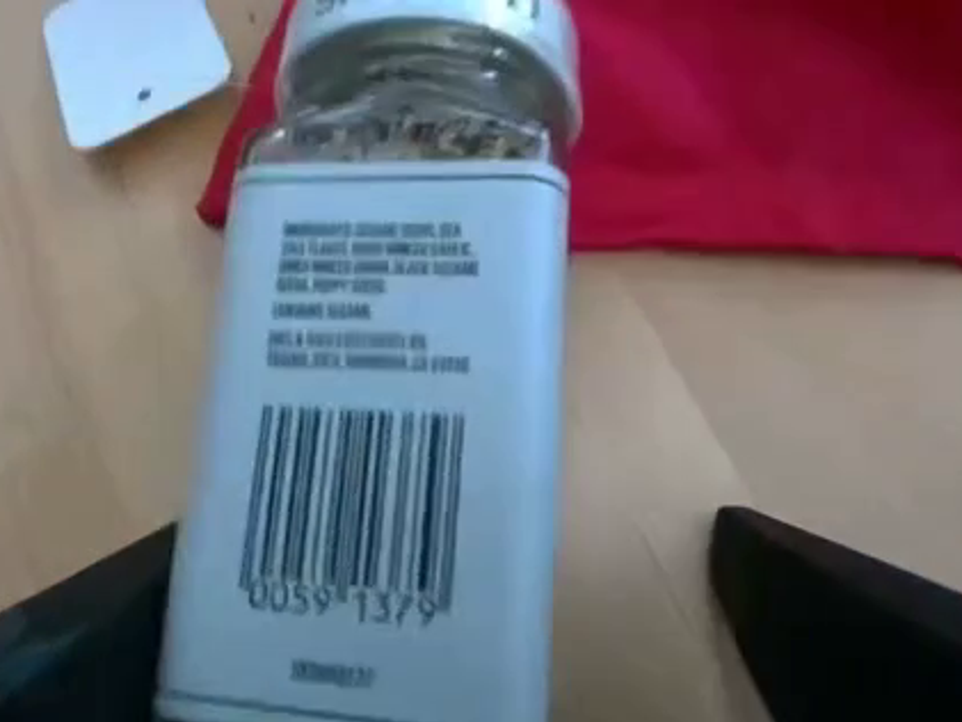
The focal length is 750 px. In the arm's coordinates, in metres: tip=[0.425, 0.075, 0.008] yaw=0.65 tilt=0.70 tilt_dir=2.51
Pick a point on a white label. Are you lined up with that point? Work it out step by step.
White label: pixel (359, 435)
Spot straight below the gripper: (479, 538)
Offset right in the picture ≈ -0.007 m
Offset up in the picture ≈ 0.007 m
Picture right, in the arm's axes = (cos(yaw), sin(yaw)) = (cos(0.65), sin(0.65)) = (0.796, 0.605)
Picture up, in the arm's axes = (-sin(yaw), cos(yaw)) = (-0.605, 0.796)
Move = offset right × picture right + offset up × picture up = -0.007 × (0.796, 0.605) + 0.007 × (-0.605, 0.796) = (-0.010, 0.001) m
New position = tip + move = (0.425, 0.075) + (-0.010, 0.001) = (0.415, 0.076) m
Distance to move = √((-0.010)² + 0.001²) = 0.010 m
Lined up (within 0.02 m)? 0.010 < 0.02, so yes
